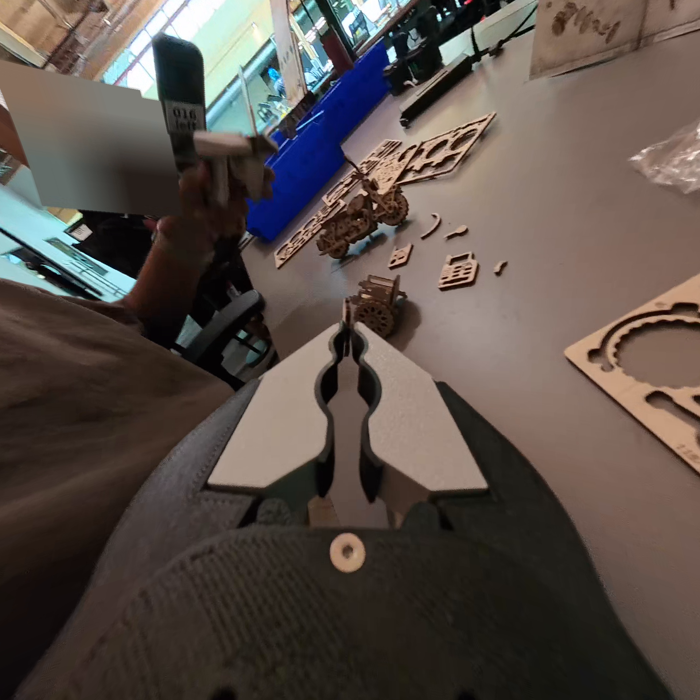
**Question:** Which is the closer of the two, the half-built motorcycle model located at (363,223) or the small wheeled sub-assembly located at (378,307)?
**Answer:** Looks like the small wheeled sub-assembly.

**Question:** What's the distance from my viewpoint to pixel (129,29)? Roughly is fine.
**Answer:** Maybe 428cm.

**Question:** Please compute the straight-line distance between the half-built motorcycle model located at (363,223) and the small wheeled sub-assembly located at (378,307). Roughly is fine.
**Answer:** That's roughly 17cm.

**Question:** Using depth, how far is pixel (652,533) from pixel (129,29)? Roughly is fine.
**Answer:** Best guess: 713cm.

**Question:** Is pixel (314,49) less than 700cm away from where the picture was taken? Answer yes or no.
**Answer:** yes

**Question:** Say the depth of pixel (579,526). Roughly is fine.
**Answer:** Depth: 11cm.

